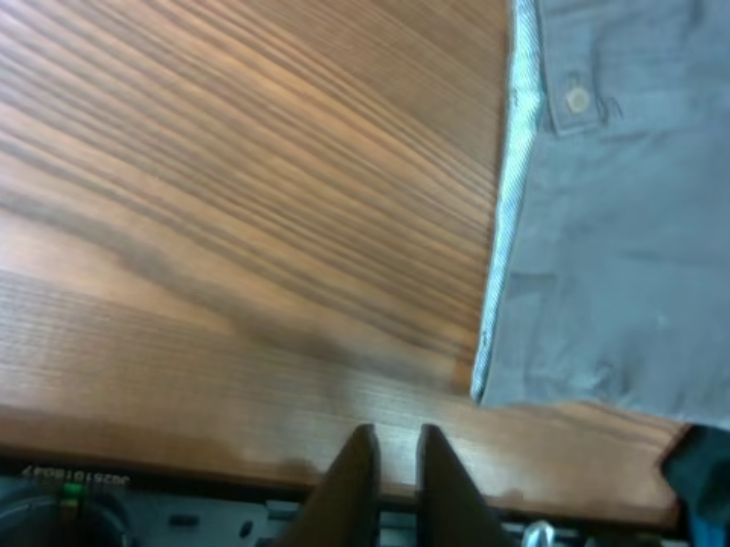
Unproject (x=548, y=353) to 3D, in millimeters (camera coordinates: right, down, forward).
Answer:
(135, 59, 354)

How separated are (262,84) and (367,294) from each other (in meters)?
0.126

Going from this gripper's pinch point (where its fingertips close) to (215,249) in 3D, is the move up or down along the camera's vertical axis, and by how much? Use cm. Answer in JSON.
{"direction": "up", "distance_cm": 4.6}

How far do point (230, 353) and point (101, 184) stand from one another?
4.11 inches

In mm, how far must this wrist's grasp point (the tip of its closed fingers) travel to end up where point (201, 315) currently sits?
189

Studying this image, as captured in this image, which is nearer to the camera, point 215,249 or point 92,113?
point 92,113

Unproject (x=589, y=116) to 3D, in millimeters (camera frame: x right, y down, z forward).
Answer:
(139, -98, 296)

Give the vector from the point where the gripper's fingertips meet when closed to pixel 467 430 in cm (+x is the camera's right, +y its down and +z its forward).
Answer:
(6.9, 8.1, 25.9)

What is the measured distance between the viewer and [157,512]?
0.814 feet

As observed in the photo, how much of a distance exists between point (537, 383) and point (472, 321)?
0.087 m

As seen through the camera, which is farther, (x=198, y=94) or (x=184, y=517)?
(x=184, y=517)

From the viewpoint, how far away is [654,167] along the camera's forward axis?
1.045 ft

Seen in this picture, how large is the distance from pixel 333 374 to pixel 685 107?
11.32 inches

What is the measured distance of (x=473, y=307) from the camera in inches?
12.74

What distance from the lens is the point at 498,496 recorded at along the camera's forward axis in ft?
1.276

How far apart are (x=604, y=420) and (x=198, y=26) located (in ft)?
1.351

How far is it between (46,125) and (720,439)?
0.591m

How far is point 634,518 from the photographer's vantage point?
1.568 ft

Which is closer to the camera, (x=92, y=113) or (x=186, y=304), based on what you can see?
(x=92, y=113)

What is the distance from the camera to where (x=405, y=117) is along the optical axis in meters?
0.268

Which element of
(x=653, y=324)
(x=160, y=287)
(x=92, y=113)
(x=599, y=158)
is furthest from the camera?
(x=653, y=324)

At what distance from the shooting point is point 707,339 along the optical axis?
0.371 meters

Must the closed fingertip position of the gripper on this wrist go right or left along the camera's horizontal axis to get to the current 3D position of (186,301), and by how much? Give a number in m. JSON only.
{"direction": "left", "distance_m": 0.096}

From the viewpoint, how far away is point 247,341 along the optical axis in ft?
0.899

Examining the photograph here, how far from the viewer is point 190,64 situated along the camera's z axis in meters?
0.226

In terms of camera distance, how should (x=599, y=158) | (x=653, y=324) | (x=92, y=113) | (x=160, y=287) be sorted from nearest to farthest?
(x=92, y=113) < (x=160, y=287) < (x=599, y=158) < (x=653, y=324)

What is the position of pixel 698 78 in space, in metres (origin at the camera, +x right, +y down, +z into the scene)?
(0.220, -0.129, 0.307)
